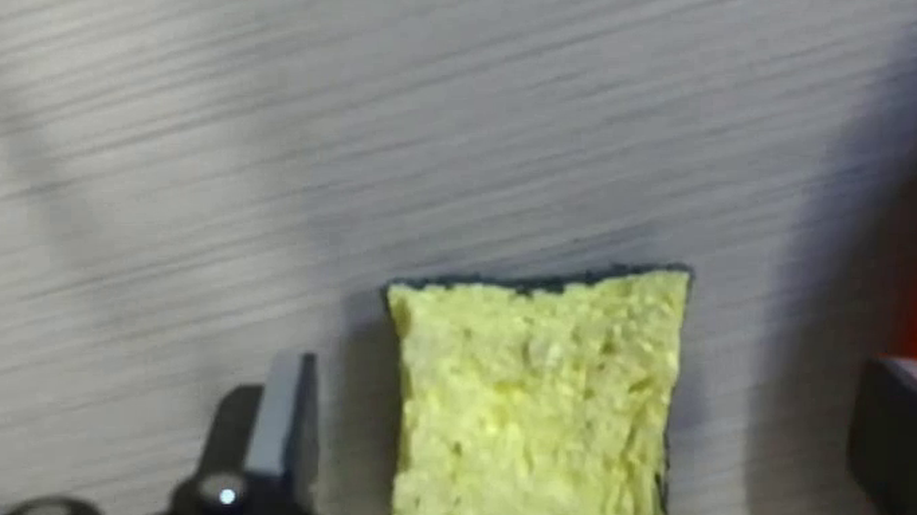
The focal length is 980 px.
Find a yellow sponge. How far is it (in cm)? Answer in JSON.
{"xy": [539, 369], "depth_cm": 16.9}
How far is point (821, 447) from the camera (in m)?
0.198
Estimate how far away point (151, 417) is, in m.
0.193
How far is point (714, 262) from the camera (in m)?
0.180
